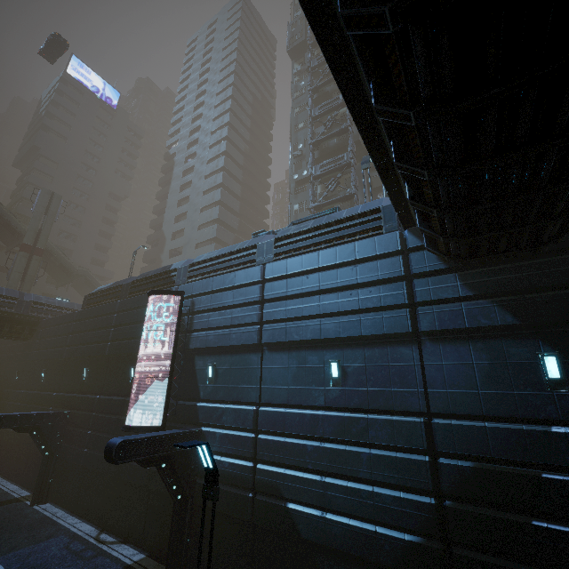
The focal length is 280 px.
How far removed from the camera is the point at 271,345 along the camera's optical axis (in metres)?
11.6

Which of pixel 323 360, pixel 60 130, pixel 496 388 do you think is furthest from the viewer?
pixel 60 130

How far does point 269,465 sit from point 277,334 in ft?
15.1

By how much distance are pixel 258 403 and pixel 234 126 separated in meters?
47.4

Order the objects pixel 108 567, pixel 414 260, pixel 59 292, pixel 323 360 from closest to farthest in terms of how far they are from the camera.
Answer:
pixel 414 260 < pixel 323 360 < pixel 108 567 < pixel 59 292

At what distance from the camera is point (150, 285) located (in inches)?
713

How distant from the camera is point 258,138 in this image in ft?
174

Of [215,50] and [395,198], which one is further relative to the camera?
[215,50]

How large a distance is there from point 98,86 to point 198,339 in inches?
2910

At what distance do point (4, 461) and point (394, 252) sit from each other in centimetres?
3145

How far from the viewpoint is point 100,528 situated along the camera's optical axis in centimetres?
1387

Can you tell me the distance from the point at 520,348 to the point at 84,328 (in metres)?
24.4

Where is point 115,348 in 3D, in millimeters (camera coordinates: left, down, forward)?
(10455, 3924, 17562)

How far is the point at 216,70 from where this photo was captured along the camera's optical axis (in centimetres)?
5338

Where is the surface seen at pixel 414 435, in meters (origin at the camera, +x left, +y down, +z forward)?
(-3.63, 4.20, 7.93)

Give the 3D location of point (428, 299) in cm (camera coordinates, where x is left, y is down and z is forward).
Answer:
(-445, 45, 876)

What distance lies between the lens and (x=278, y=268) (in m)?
12.4

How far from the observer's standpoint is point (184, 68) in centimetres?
6212

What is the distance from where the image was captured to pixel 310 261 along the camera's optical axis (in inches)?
455

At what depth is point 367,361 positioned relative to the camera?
9406 mm

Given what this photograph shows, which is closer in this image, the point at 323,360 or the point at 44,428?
the point at 323,360

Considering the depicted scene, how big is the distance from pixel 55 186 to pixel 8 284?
27.4 meters
